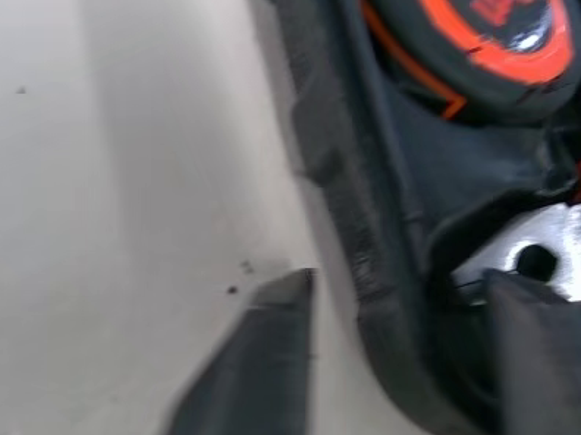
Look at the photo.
### Find the distance between pixel (399, 324) and pixel (432, 235). Report lengths in inches. Just the number.
0.7

### please estimate depth for pixel (135, 384)
Report lengths in inches. Just the number.
3.8

### Find the distance between pixel (165, 223) and the camera. Report lengths in inches. Just the number.
4.3

### Estimate how far from the lens pixel (432, 235) is. Report lengths in inches. Just the number.
4.1

### Estimate depth: pixel (495, 112). Report lengths in inches. Just the number.
4.4

### What's the range from the camera to pixel (399, 324)? Report lengths in inches. Just the number.
3.9

### What's the camera's distance to pixel (132, 189)? Report lengths in inches. Just the number.
4.3

### What's the z-distance of pixel (473, 73) from the camera? Report lengths in inches. Just the number.
4.3

